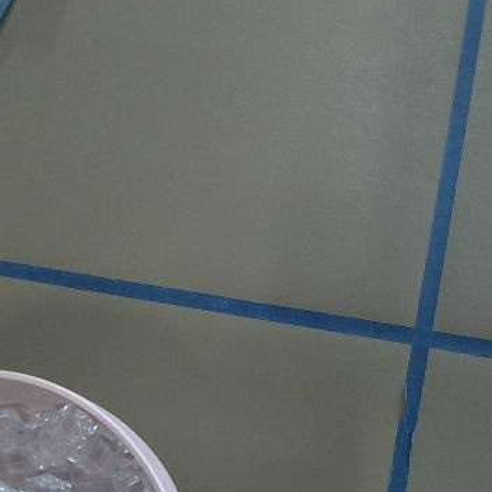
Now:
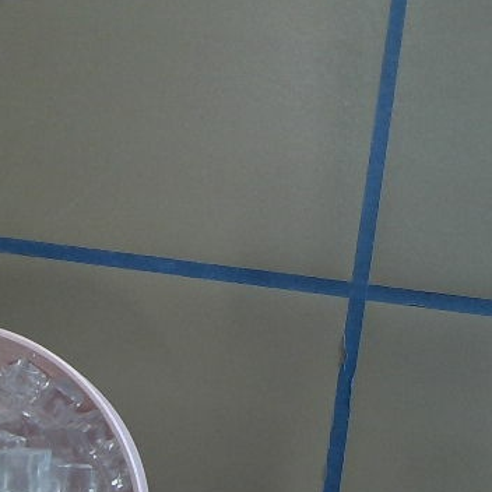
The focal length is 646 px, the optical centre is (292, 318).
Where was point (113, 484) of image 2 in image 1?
out of view
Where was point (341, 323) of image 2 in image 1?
[402, 372]
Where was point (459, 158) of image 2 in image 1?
out of view
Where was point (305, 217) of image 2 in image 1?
[366, 256]
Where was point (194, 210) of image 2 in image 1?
[250, 246]
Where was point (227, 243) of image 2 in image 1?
[283, 282]
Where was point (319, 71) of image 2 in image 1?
[386, 100]
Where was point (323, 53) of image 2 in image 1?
[391, 80]
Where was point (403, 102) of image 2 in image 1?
[476, 134]
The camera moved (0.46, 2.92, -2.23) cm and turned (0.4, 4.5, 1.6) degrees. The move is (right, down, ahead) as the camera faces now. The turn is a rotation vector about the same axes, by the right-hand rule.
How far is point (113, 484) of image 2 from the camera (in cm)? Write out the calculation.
Same point in image 1: out of view, so can't triangulate
Estimated depth ≈ 34.1 cm
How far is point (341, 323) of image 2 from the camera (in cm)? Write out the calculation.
Same point in image 1: (402, 372)
Lens distortion: small
Without the rotation = (402, 372) rotated by (-0.4, -4.5, -1.6) degrees = (352, 374)
Shift in y = 374 - 323 = 51 px
Pixels from centre = 374 - 318 = 56 px
Depth = (focal length × move down - pixels from centre × move ahead) / shift = (646 × 2.92 - 56 × (-2.23)) / 51 = (1886.32 - (-124.88)) / 51 = 2011.2 / 51 = 39.4 cm
